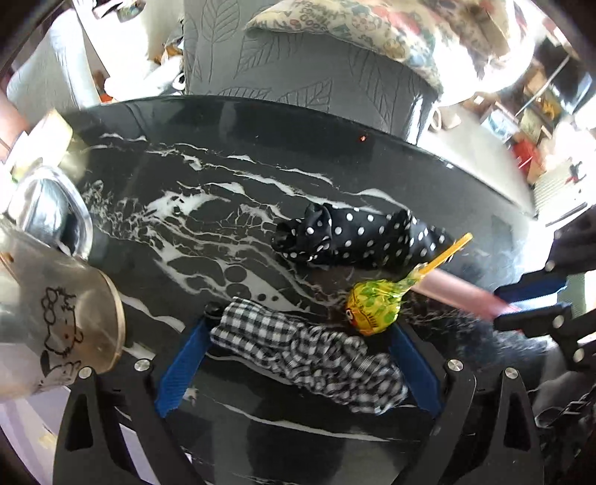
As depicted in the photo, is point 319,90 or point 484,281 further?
point 319,90

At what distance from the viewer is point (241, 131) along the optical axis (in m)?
0.15

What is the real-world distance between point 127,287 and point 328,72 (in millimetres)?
324

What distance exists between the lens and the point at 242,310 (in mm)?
98

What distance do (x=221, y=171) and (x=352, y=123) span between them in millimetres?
106

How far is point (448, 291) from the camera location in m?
0.11

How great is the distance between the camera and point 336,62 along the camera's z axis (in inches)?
8.59

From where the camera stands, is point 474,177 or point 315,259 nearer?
point 315,259

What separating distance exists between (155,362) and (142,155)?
6.31 inches

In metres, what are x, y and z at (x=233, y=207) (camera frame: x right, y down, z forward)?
(-0.038, -0.027, 0.133)

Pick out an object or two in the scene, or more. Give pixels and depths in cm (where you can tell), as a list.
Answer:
- dotted cloth roll (357, 238): 10.4 cm
- colourful printed cushion (391, 26)
- checked cloth roll (308, 354): 9.4 cm
- lollipop (372, 309): 10.0 cm
- shiny metal vessel (48, 212)
- clear glass mug (48, 328)

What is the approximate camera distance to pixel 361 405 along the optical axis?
0.09m

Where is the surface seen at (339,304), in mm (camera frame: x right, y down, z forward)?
(23, 28, 121)

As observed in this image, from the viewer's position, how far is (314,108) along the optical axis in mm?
278

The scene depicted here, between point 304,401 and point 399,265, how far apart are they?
90mm

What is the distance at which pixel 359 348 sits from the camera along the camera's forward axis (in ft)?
0.31

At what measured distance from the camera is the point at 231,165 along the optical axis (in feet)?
0.46

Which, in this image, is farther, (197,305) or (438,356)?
(197,305)
